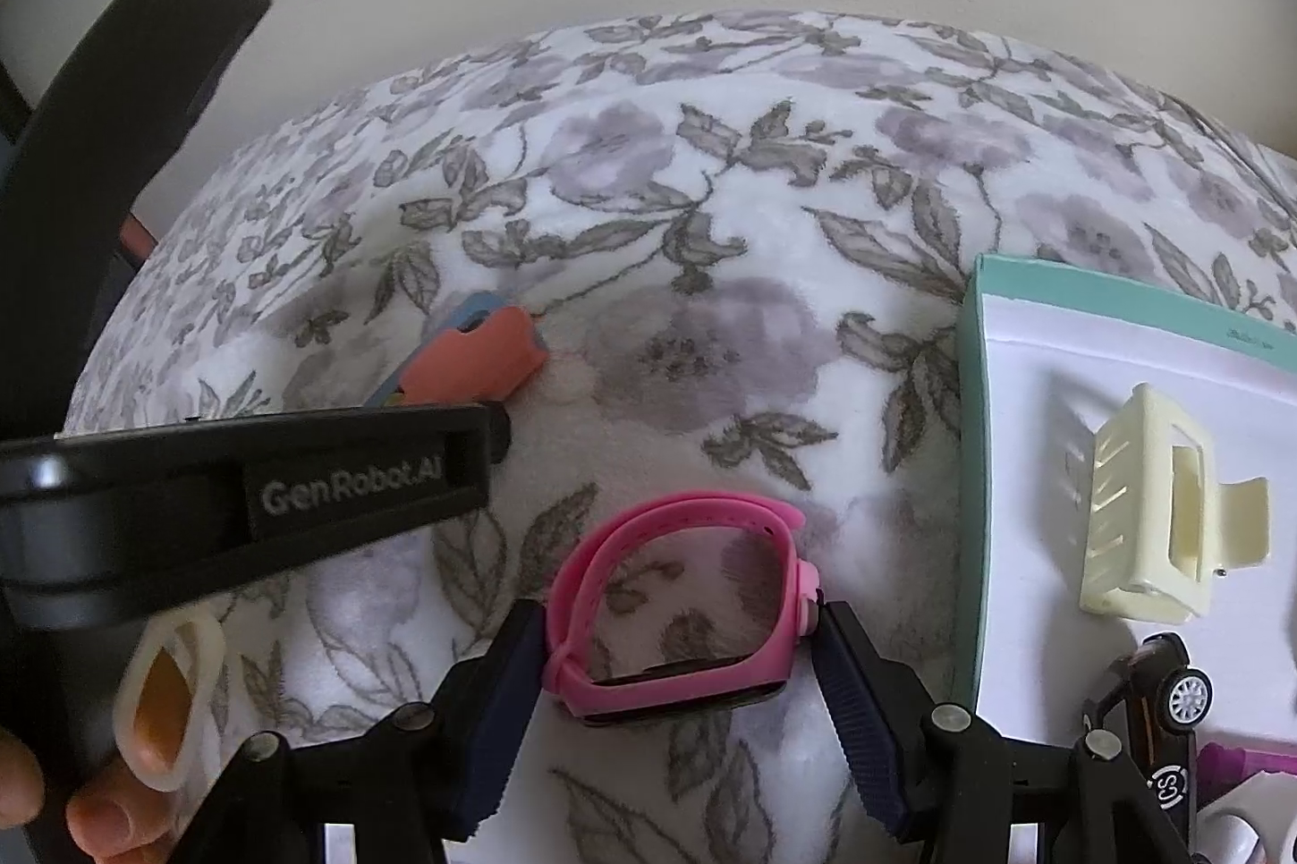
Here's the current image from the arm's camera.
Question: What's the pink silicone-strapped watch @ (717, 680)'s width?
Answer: Around 6.1 cm

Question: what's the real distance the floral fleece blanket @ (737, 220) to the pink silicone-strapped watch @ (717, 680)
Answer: Around 15.5 cm

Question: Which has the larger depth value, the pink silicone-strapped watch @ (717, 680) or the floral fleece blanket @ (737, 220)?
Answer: The floral fleece blanket

